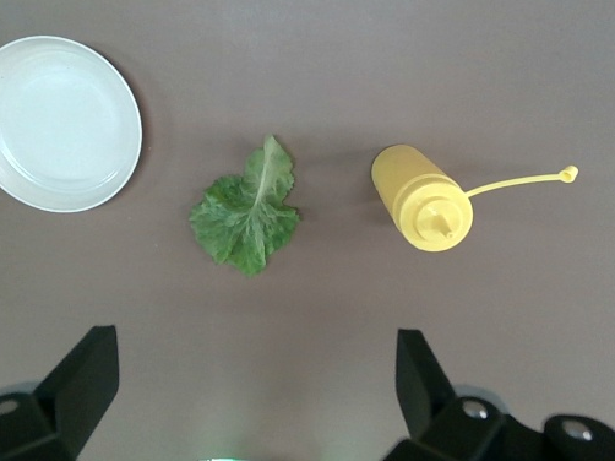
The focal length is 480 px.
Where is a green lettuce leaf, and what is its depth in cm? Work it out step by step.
Pixel: (248, 210)
Opposite edges: (208, 253), (293, 175)
Apparent span = sqrt((293 - 208)^2 + (253 - 175)^2) = 115 px
Physical span ≈ 14.1 cm
Depth = focal length * physical span / apparent span = 480 * 14.1 / 115 = 58.9 cm
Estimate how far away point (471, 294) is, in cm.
58.7
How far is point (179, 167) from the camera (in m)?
0.56
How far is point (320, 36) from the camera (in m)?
0.52
